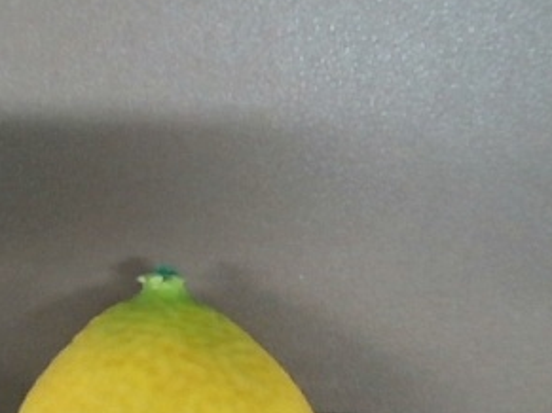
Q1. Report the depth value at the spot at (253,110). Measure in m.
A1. 0.151 metres

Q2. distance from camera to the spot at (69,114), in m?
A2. 0.148 metres

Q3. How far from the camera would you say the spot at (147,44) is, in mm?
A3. 147 millimetres

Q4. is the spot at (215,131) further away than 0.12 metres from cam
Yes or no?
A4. yes

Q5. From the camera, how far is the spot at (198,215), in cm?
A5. 15.3 centimetres

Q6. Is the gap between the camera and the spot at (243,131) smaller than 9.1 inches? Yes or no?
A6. yes

